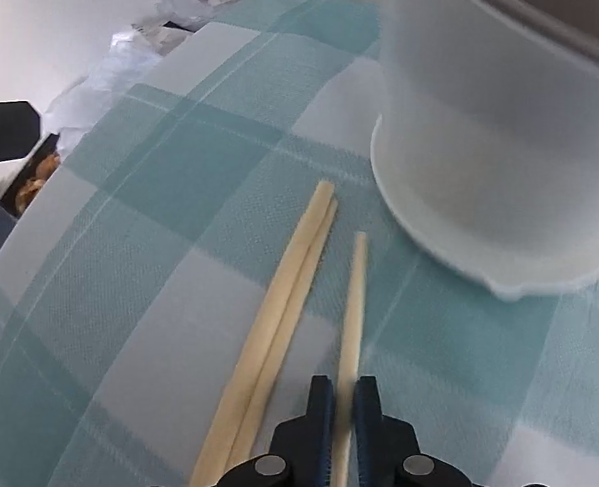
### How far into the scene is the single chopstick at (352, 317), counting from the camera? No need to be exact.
0.13 m

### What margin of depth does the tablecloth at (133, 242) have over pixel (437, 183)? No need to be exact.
0.04 m

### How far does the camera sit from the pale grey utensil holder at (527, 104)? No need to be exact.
0.07 m

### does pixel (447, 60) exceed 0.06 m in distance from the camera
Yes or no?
yes

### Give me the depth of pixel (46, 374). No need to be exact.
0.14 m

